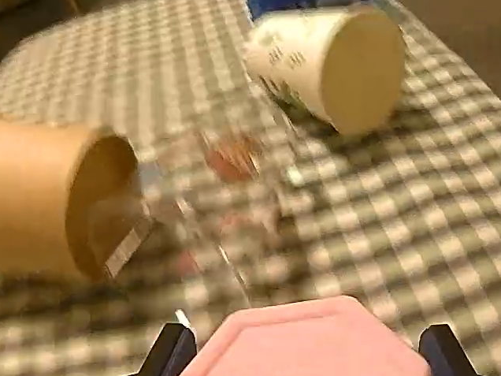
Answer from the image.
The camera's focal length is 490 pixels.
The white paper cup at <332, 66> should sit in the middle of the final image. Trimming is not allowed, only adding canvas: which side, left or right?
right
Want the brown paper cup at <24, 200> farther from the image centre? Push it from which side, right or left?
right
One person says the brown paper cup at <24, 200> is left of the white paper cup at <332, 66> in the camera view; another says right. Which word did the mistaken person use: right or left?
right
